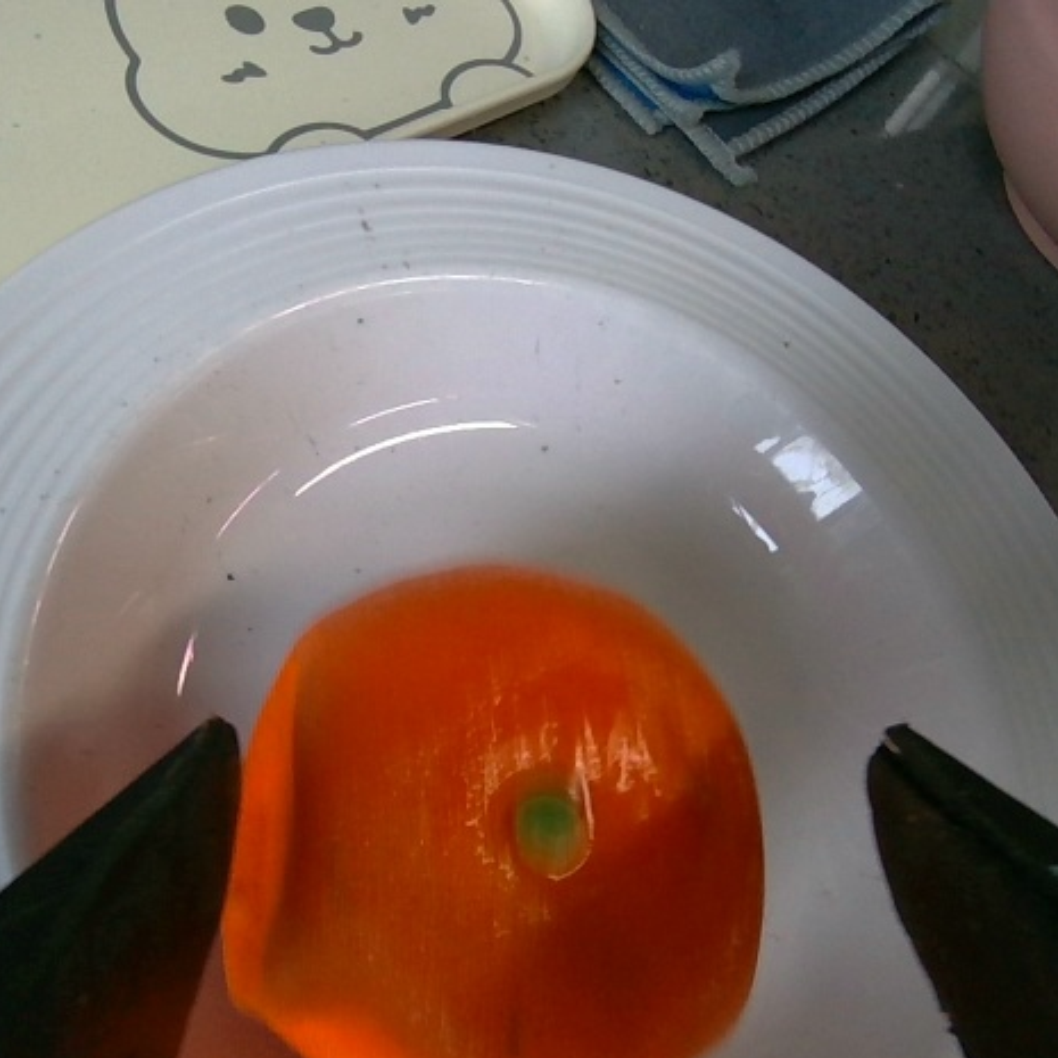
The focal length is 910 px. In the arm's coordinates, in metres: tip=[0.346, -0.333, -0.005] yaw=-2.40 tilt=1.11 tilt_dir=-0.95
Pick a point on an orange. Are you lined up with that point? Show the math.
Orange: at (499, 877)
Spot straight below the gripper: (538, 756)
Offset right in the picture ≈ -0.004 m
Offset up in the picture ≈ -0.013 m
Picture right, in the arm's axes = (cos(yaw), sin(yaw)) = (cos(-2.40), sin(-2.40)) = (-0.737, -0.675)
Picture up, in the arm's axes = (-sin(yaw), cos(yaw)) = (0.675, -0.737)
Move = offset right × picture right + offset up × picture up = -0.004 × (-0.737, -0.675) + (-0.013) × (0.675, -0.737) = (-0.006, 0.012) m
Goal = tip + move = (0.346, -0.333) + (-0.006, 0.012) = (0.340, -0.321) m
Distance to move = √((-0.006)² + 0.012²) = 0.013 m
Lined up (within 0.02 m)? 0.013 < 0.02, so yes
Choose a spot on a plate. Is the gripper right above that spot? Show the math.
Plate: at (321, 374)
Spot straight below the gripper: (538, 756)
Offset right in the picture ≈ -0.028 m
Offset up in the picture ≈ 0.081 m
Picture right, in the arm's axes = (cos(yaw), sin(yaw)) = (cos(-2.40), sin(-2.40)) = (-0.737, -0.675)
Picture up, in the arm's axes = (-sin(yaw), cos(yaw)) = (0.675, -0.737)
Move = offset right × picture right + offset up × picture up = -0.028 × (-0.737, -0.675) + 0.081 × (0.675, -0.737) = (0.075, -0.041) m
Goal = tip + move = (0.346, -0.333) + (0.075, -0.041) = (0.421, -0.374) m
Distance to move = √(0.075² + (-0.041)²) = 0.085 m
Lined up (within 0.02 m)? 0.085 ≥ 0.02, so no
